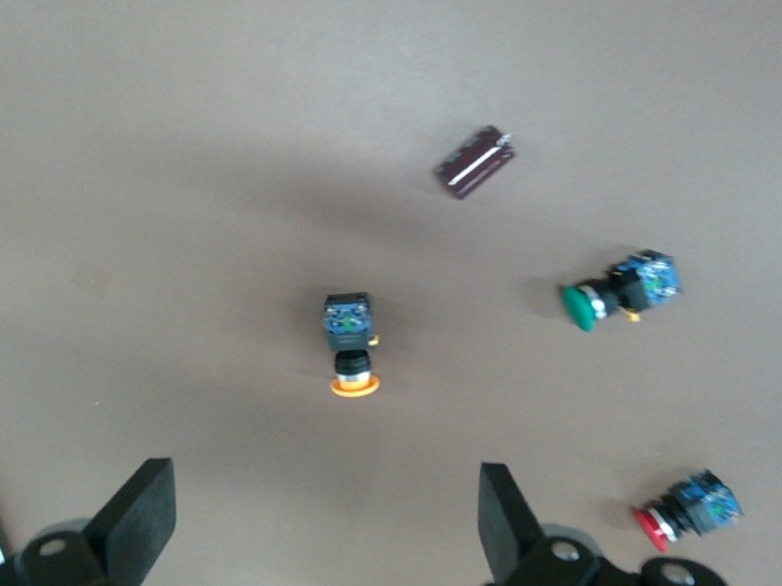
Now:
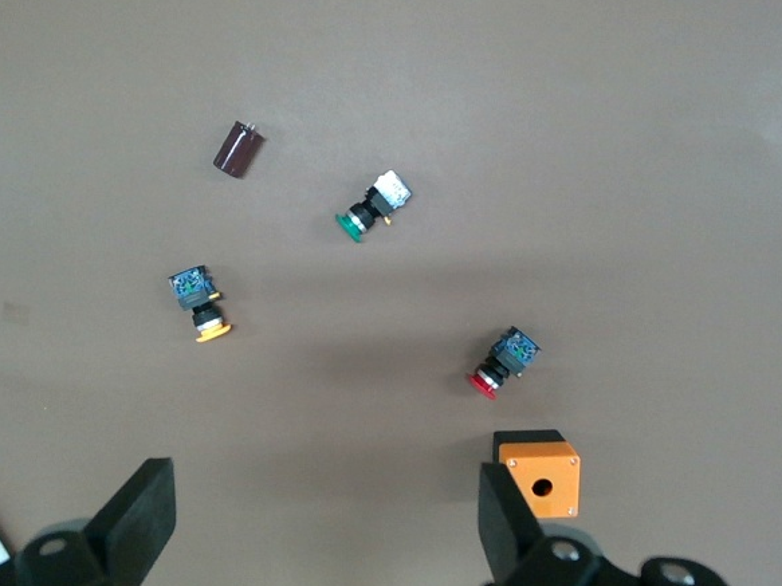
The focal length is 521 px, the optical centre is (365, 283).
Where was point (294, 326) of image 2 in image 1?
[452, 397]
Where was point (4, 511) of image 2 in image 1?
[9, 504]
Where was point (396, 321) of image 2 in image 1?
[577, 426]
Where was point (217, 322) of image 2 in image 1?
[366, 377]
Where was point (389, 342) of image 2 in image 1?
[558, 447]
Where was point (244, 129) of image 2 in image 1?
[499, 142]
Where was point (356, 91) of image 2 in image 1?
[654, 134]
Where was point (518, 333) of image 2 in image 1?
[721, 486]
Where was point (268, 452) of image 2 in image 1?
[363, 526]
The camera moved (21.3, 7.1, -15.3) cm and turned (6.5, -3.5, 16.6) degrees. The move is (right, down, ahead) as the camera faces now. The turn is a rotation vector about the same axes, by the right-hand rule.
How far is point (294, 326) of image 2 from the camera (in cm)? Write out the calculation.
Same point in image 1: (452, 397)
Lens distortion: small
With the camera's turn undone = (452, 397) rotated by (-6.5, 3.5, -16.6) degrees = (527, 426)
Shift in x = 527 - 294 = 233 px
Pixels from centre = 527 - 365 = 162 px
Depth = (focal length * move right - pixels from centre * move ahead) / shift = (521 * 21.3 - 162 * (-15.3)) / 233 = (11097.3 - (-2478.6)) / 233 = 13575.9 / 233 = 58.3 cm
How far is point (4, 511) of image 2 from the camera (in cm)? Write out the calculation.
Same point in image 1: (9, 504)
Lens distortion: small
With the camera's turn undone = (9, 504) rotated by (-6.5, 3.5, -16.6) degrees = (119, 661)
Shift in y = 661 - 511 = 150 px
Pixels from centre = 661 - 283 = 378 px
Depth = (focal length * move down - pixels from centre * move ahead) / shift = (521 * 7.1 - 378 * (-15.3)) / 150 = (3699.1 - (-5783.4)) / 150 = 9482.5 / 150 = 63.2 cm
